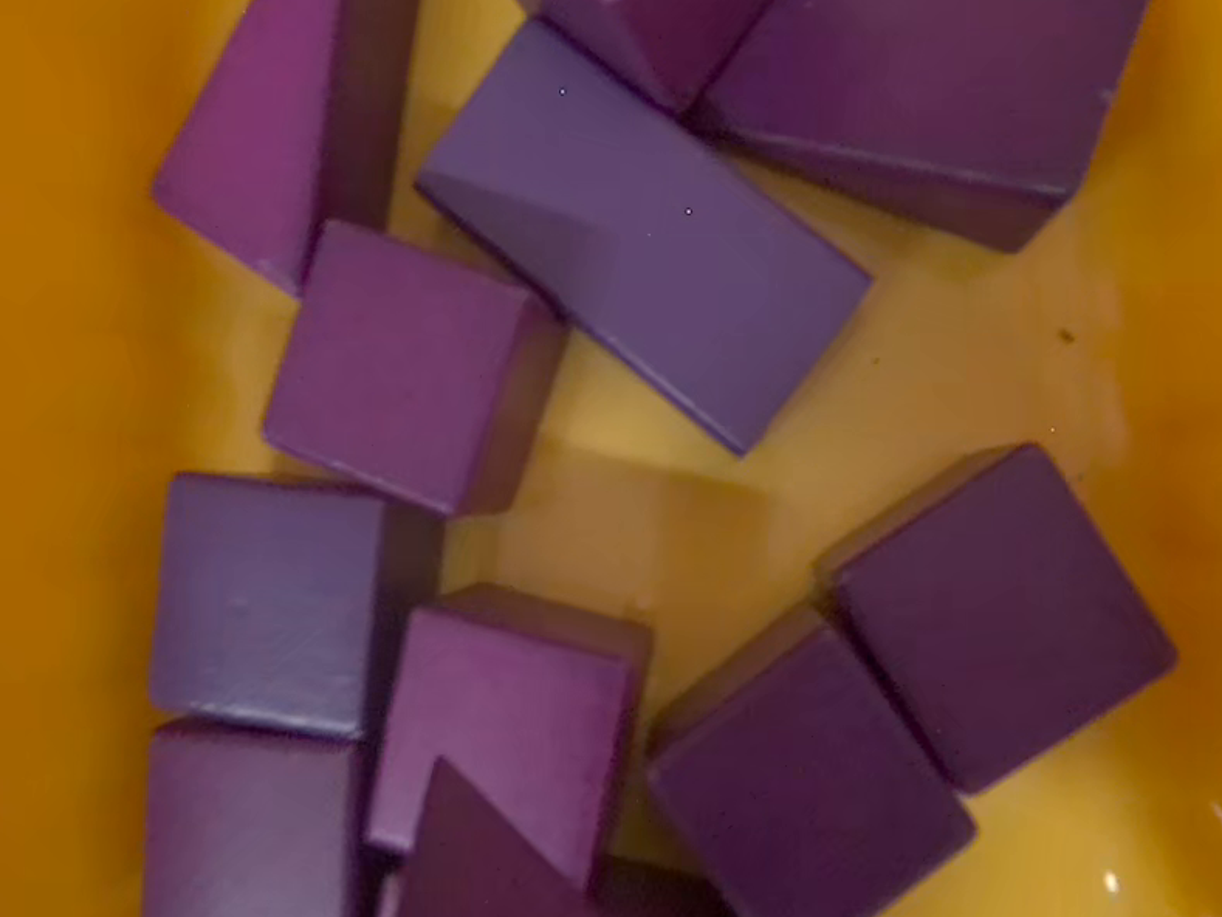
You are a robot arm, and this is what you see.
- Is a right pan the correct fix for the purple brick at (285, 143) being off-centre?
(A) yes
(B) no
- B
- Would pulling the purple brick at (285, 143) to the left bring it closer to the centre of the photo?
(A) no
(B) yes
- A
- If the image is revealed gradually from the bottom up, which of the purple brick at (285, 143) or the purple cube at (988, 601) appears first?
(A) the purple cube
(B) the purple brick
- A
